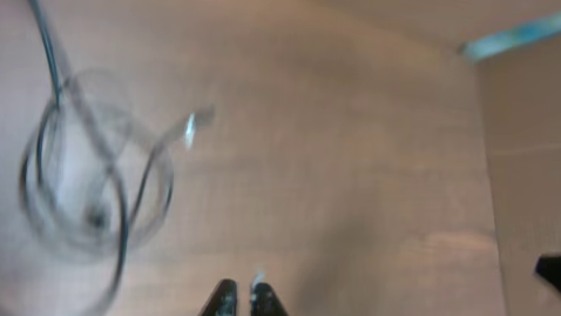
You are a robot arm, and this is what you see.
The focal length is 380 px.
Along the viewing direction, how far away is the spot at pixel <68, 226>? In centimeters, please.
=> I'd say 33.4 cm.
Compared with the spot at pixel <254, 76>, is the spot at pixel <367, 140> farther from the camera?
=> yes
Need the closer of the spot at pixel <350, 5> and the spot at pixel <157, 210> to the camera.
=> The spot at pixel <157, 210> is closer to the camera.
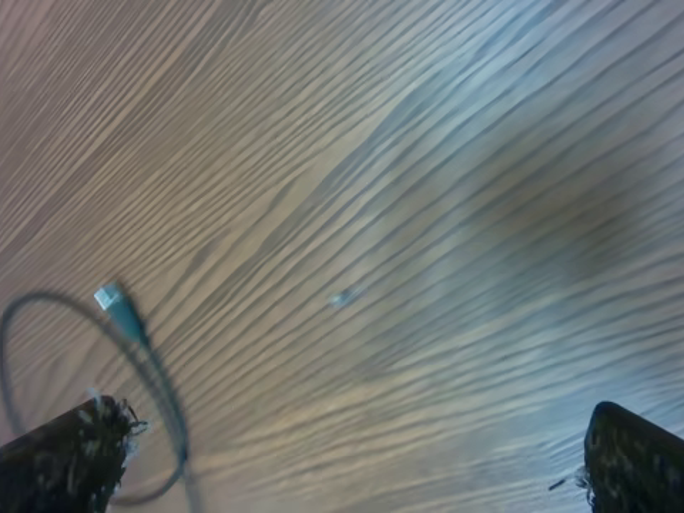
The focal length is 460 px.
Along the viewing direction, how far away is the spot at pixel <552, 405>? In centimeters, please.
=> I'd say 23.8 cm.
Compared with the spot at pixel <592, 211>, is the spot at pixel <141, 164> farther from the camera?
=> yes
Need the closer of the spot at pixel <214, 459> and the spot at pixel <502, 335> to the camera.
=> The spot at pixel <502, 335> is closer to the camera.
